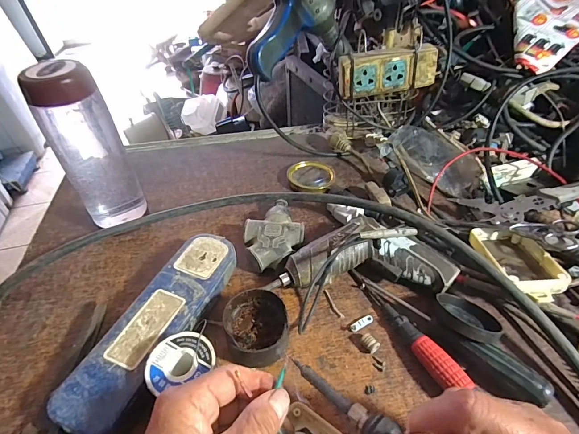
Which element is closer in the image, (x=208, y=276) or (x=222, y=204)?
(x=208, y=276)

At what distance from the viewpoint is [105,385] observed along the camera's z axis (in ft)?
0.885

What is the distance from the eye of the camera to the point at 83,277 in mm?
382

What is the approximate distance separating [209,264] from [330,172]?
23.1cm

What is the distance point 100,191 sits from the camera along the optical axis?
37.9cm

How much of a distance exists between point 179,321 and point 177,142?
38.5cm

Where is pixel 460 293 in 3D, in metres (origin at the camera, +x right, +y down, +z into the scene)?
(0.181, 0.081, 0.364)

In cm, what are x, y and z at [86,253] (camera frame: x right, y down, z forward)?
(-23.9, 4.3, 40.5)

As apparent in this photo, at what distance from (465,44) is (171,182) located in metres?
0.534

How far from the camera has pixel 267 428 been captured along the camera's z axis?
212 millimetres

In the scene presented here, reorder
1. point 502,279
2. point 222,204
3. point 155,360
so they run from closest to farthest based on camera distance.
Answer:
point 155,360 < point 502,279 < point 222,204

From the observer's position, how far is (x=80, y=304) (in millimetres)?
359

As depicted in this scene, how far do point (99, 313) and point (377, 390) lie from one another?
0.270m

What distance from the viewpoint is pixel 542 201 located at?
0.392 metres

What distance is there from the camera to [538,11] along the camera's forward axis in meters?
0.500

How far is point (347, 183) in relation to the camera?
494 mm

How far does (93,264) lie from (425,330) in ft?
1.198

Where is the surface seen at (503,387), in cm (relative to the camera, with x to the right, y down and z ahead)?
(17.7, 14.2, 28.5)

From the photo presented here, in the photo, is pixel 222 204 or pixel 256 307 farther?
pixel 222 204

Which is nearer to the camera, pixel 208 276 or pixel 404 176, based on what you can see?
pixel 208 276

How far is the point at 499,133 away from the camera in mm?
504

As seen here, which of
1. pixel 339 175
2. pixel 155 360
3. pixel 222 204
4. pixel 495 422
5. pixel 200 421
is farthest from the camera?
pixel 339 175

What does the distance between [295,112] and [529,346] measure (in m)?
0.926
